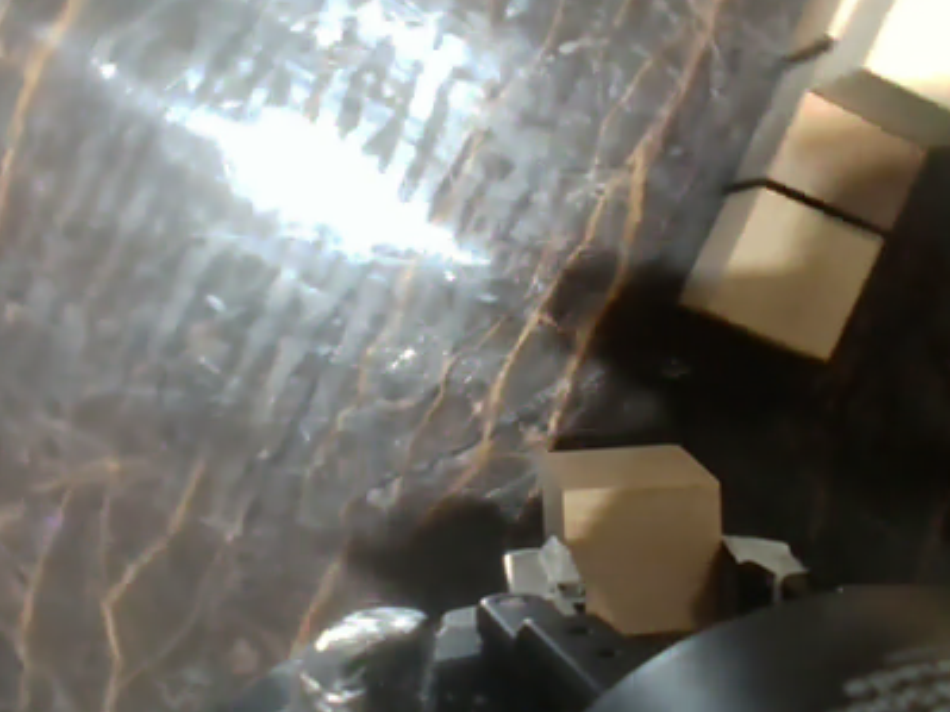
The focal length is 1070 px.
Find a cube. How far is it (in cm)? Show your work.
Location: (629, 496)
Edge pixels: (567, 545), (719, 535)
Size in pixels = √((719 − 567)² + (545 − 535)²) = 152 px
Real size ≈ 2.7 cm
Depth = focal length × real size ÷ size in pixels = 1070 × 2.7 ÷ 152 = 19.0 cm
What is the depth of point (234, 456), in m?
0.270
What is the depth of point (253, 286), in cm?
26.6
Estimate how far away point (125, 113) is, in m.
0.261
